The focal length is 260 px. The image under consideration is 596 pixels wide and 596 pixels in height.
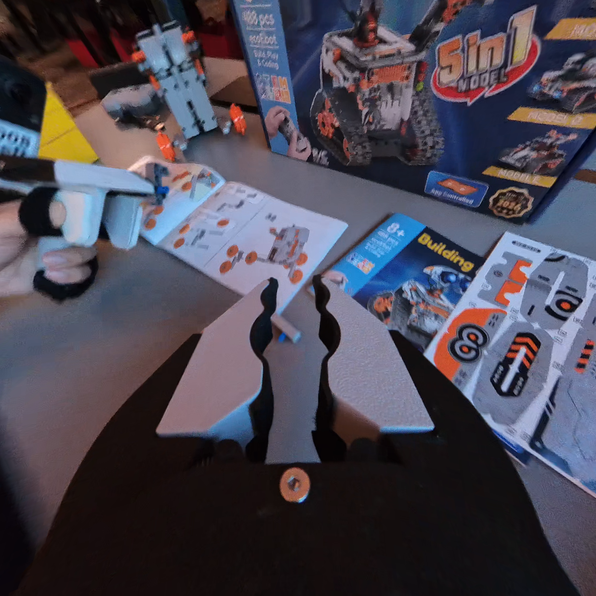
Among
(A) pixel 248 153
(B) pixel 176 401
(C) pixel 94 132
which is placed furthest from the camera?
(C) pixel 94 132

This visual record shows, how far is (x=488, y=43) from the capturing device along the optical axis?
16.9cm

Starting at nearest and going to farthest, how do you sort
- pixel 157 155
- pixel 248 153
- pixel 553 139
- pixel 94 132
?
pixel 553 139 → pixel 248 153 → pixel 157 155 → pixel 94 132

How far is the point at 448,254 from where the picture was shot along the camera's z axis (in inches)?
9.08

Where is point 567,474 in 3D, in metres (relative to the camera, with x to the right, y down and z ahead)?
(0.151, 0.099, 0.143)

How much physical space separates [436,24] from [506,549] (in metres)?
0.266

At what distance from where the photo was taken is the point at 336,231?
0.893 feet

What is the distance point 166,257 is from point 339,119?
23.5cm

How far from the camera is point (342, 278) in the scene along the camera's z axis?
23.4 centimetres

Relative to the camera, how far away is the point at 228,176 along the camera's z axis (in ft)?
1.182

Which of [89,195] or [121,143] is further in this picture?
[121,143]

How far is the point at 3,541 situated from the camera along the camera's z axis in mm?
163

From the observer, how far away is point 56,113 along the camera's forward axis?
382mm

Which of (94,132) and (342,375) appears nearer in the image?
(342,375)

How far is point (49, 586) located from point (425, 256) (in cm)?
25.9

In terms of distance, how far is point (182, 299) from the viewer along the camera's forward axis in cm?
25.8

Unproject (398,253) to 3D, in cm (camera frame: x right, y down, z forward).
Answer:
(9.2, -4.0, 23.9)

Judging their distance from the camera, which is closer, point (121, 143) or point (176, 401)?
point (176, 401)

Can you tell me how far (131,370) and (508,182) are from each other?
35.5cm

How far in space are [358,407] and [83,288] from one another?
0.962 ft

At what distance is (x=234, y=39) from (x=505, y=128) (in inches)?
123.93

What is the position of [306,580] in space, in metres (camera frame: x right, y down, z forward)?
(0.001, 0.043, 0.038)

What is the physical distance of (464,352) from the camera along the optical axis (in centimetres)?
18.6
